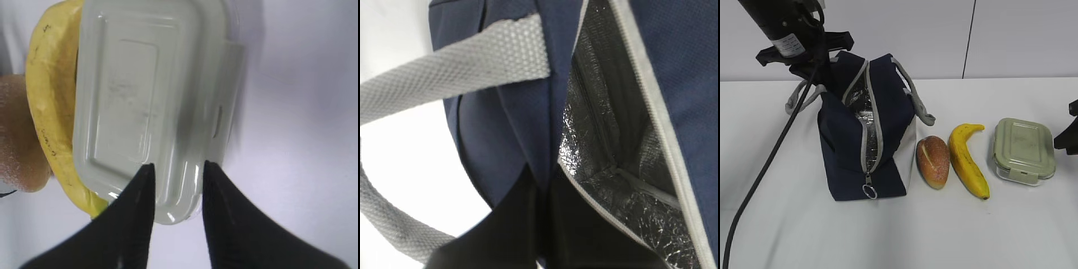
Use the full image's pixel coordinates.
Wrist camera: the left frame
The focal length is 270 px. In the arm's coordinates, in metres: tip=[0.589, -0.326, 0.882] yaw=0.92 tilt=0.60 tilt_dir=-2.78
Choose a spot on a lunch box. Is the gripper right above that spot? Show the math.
Lunch box: at (151, 101)
Where the gripper would land: (218, 157)
Offset right in the picture ≈ -0.032 m
Offset up in the picture ≈ 0.034 m
Picture right, in the arm's axes = (cos(yaw), sin(yaw)) = (cos(0.92), sin(0.92)) = (0.606, 0.796)
Picture up, in the arm's axes = (-sin(yaw), cos(yaw)) = (-0.796, 0.606)
Move = offset right * picture right + offset up * picture up = -0.032 * (0.606, 0.796) + 0.034 * (-0.796, 0.606) = (-0.046, -0.005) m
New position = tip + move = (0.589, -0.326) + (-0.046, -0.005) = (0.543, -0.331) m
Length of the move = sqrt((-0.046)^2 + (-0.005)^2) = 0.046 m
Lined up (within 0.02 m)? 0.046 >= 0.02, so no
